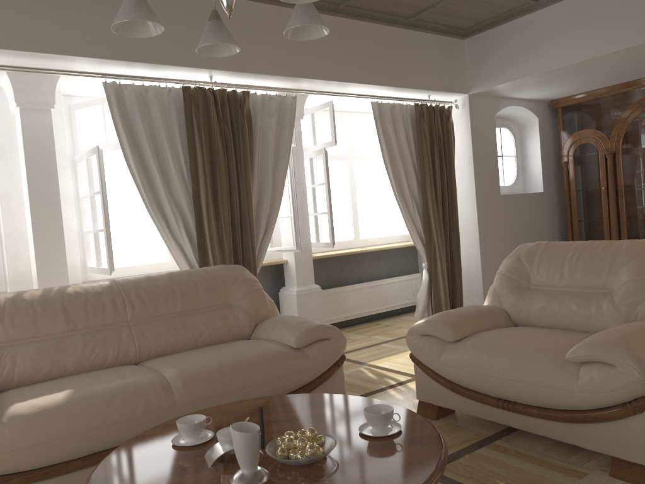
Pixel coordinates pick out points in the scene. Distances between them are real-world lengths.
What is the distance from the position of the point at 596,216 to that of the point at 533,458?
4495 millimetres

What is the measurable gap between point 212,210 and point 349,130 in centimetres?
246

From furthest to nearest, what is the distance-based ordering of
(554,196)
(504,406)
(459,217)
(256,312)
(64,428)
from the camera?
(554,196) → (459,217) → (256,312) → (504,406) → (64,428)

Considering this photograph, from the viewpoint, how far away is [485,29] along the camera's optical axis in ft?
17.9

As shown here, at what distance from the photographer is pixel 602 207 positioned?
6.18 meters

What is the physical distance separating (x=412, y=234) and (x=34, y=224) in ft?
10.9

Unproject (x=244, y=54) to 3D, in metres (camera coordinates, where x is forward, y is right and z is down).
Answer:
(4.23, -0.59, -1.42)

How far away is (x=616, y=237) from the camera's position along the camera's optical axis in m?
6.06

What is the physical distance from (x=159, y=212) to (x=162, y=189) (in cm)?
17

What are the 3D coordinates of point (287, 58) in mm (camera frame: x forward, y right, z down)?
(4458, -279, -1460)

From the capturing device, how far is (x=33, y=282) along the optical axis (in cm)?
400

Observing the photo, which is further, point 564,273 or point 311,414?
point 564,273

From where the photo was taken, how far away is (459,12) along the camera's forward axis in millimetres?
5042

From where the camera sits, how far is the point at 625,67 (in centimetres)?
513

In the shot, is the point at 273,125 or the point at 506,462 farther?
the point at 273,125

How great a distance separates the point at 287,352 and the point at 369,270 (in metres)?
3.16

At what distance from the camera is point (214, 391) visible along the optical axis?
272 cm

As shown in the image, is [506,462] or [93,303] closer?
[506,462]

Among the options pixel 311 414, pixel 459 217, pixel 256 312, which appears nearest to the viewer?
pixel 311 414

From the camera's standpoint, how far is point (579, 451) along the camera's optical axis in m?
2.52

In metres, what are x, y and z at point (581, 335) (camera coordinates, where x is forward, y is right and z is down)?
(2.72, 1.26, 0.46)

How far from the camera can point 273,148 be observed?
4545mm

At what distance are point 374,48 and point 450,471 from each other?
375 centimetres
